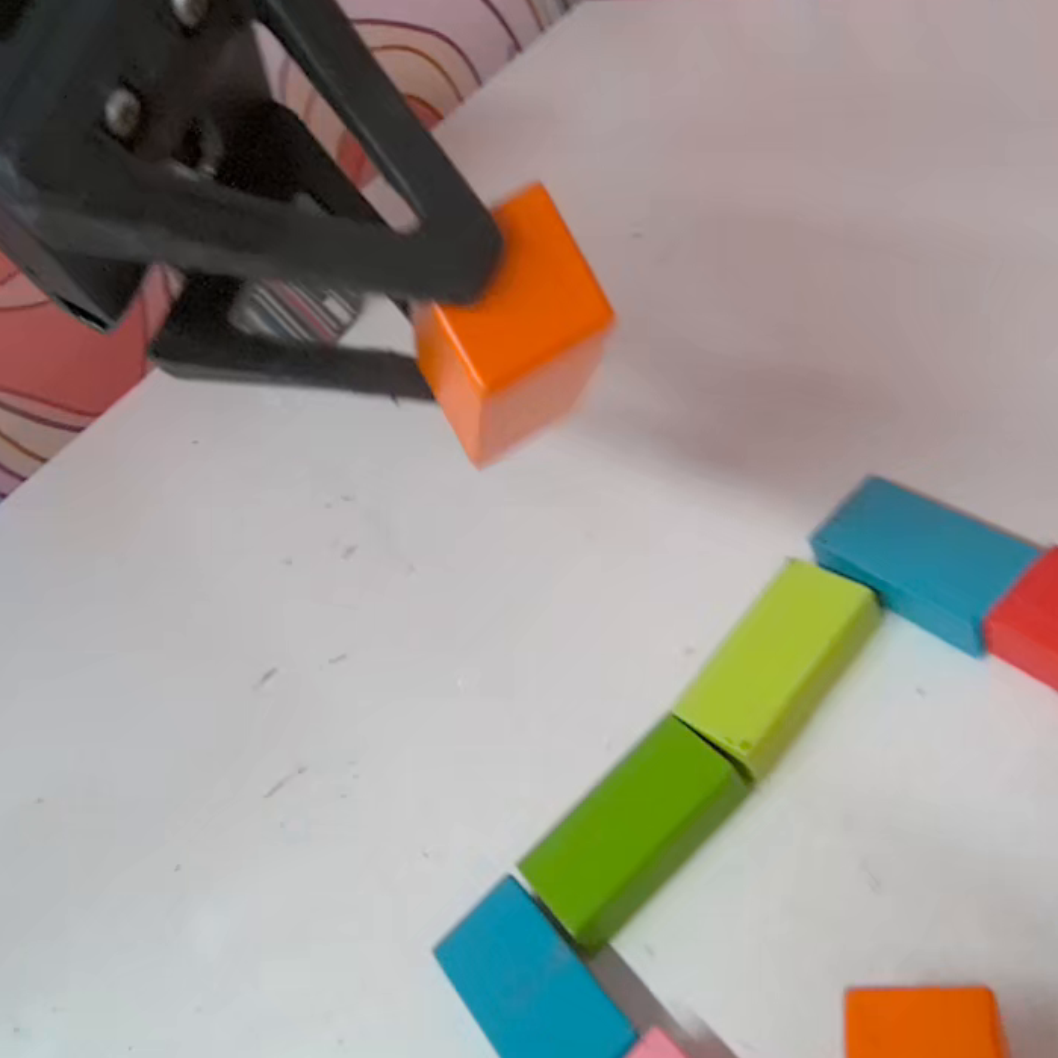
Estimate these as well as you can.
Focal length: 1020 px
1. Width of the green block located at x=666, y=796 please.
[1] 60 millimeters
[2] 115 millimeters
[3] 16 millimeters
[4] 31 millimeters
4
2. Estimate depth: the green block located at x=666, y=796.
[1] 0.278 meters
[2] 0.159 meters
1
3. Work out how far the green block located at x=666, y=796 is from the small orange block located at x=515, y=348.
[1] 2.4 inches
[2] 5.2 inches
2
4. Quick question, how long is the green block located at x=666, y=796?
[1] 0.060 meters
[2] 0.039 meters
1
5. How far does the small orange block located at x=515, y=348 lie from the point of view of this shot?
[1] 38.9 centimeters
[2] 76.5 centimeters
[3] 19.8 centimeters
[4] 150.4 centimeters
3
